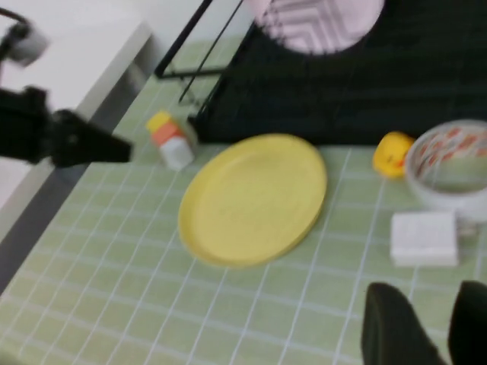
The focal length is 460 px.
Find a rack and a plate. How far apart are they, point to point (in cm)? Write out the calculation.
Rack: pixel (366, 91), depth: about 52.0 cm
Plate: pixel (255, 198), depth: about 52.7 cm
Gap across the image: about 17.4 cm
Depth gap = 52.7 - 52.0 = 0.7 cm
Distance = sqrt(gap across the image^2 + depth gap^2) = sqrt(17.4^2 + 0.7^2) = 17.4 cm
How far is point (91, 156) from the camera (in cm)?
41.2
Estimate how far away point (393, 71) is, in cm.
52.0
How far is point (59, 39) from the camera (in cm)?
105.8
